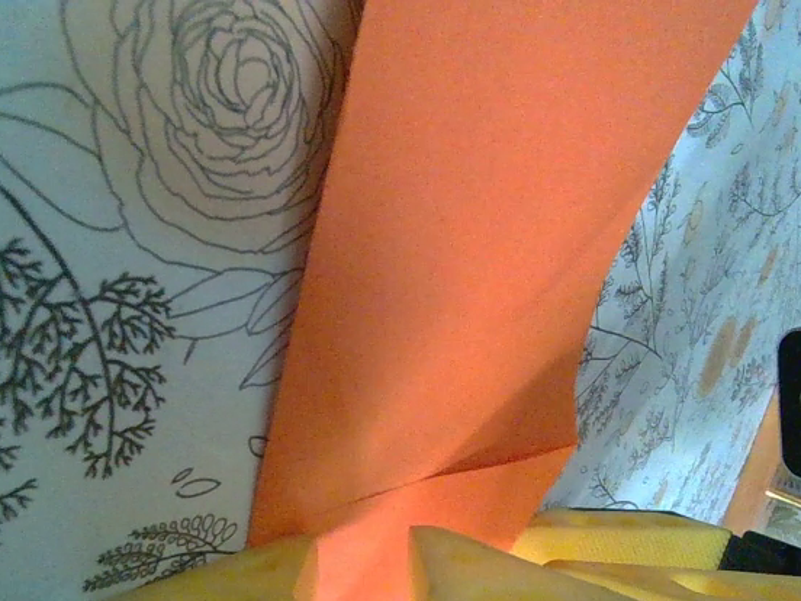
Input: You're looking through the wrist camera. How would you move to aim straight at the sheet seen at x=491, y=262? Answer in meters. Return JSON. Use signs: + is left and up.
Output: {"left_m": -0.023, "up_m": 0.042}
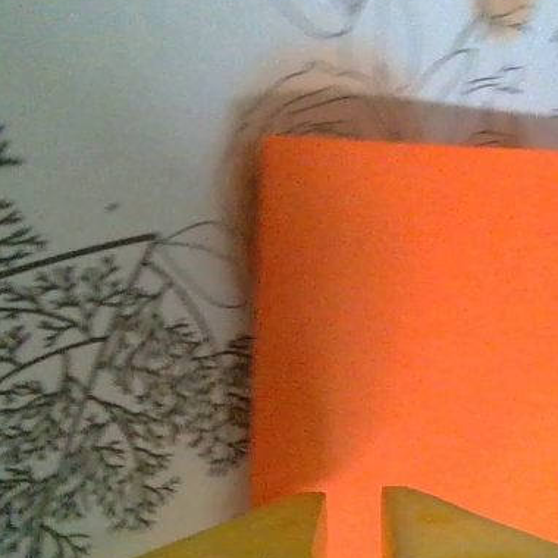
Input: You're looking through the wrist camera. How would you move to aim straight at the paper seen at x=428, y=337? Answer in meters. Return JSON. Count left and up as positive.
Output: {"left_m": -0.012, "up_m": 0.027}
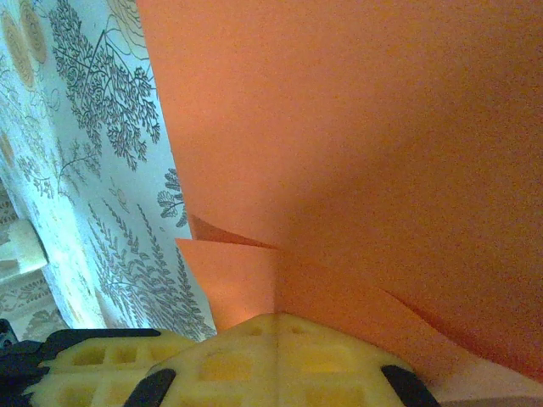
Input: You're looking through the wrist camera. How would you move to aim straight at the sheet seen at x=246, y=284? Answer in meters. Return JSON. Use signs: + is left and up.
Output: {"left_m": 0.009, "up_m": 0.008}
